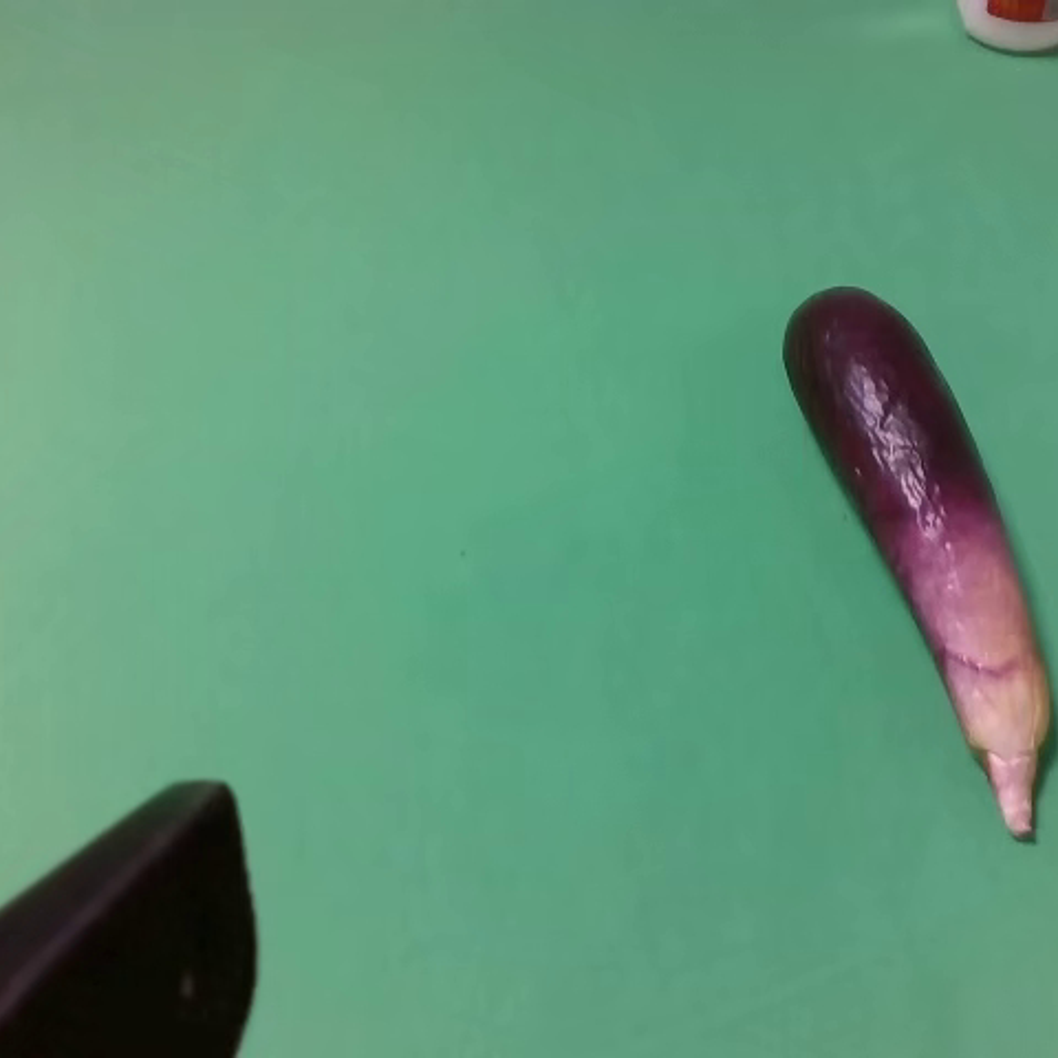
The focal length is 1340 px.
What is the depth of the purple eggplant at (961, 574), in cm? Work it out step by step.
True size ≈ 12.5 cm
Edges: (822, 292), (1043, 738)
Size in pixels = √((1043 - 822)² + (738 - 292)²) = 498 px
Distance = focal length × true size / size in pixels = 1340 × 12.5 / 498 = 33.6 cm
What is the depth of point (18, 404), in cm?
39.2
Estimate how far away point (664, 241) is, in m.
0.423
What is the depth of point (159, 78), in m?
0.477
